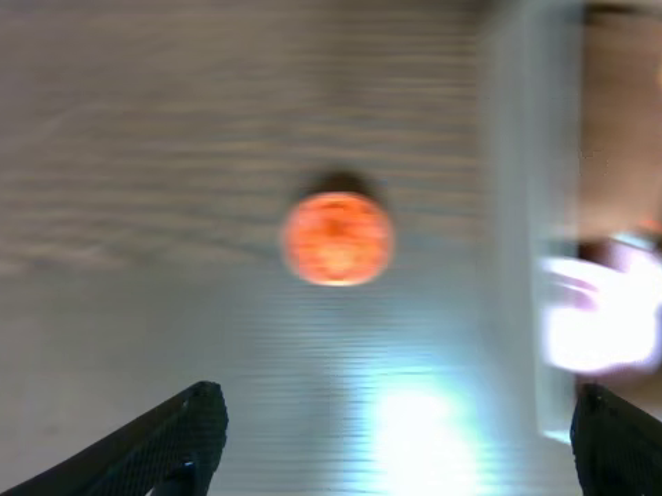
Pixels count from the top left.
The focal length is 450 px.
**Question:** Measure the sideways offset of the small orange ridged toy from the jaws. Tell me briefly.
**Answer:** Approximately 28 mm left.

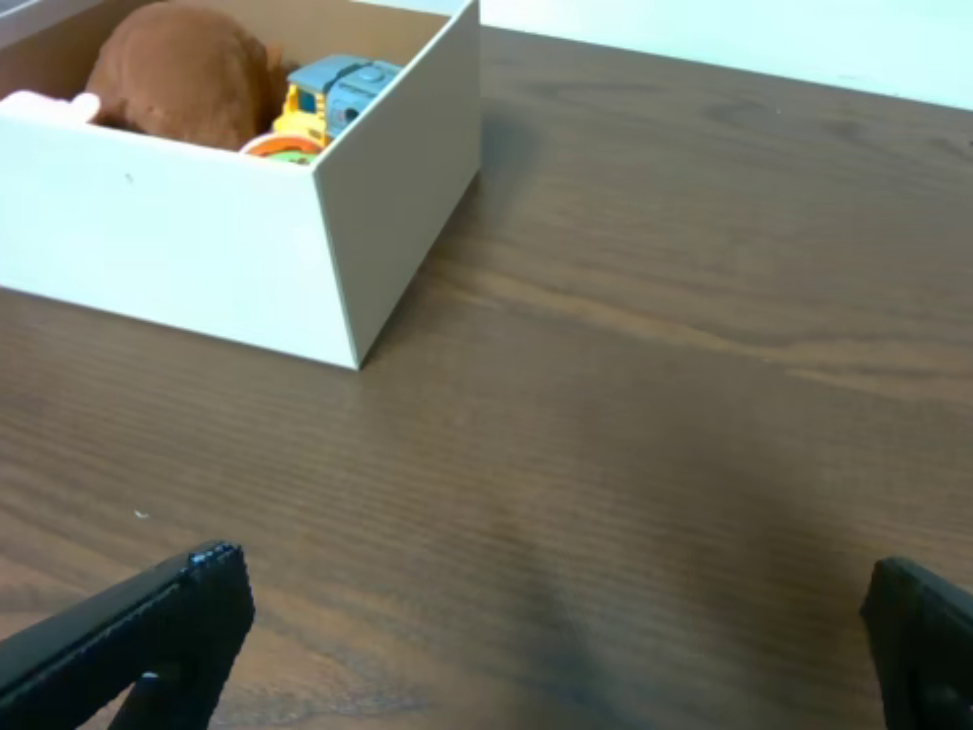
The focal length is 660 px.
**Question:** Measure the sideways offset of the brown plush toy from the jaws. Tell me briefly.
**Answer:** Approximately 183 mm left.

